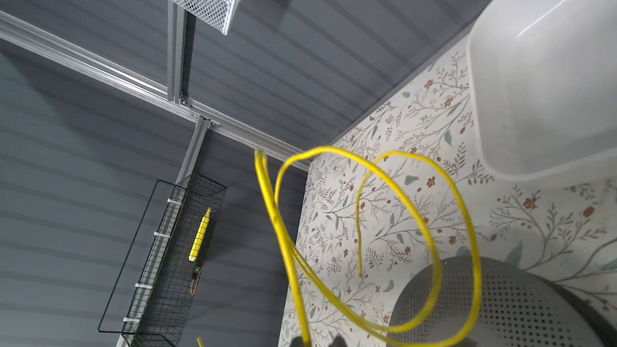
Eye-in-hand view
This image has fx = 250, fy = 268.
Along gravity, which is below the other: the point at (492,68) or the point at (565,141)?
the point at (565,141)

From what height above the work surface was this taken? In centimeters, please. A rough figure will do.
~32cm

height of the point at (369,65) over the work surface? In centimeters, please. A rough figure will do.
~7cm

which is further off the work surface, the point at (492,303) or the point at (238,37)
the point at (238,37)

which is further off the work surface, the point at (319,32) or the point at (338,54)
the point at (319,32)

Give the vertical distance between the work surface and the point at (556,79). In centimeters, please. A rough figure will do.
~0cm

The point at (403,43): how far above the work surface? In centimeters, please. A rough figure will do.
~5cm

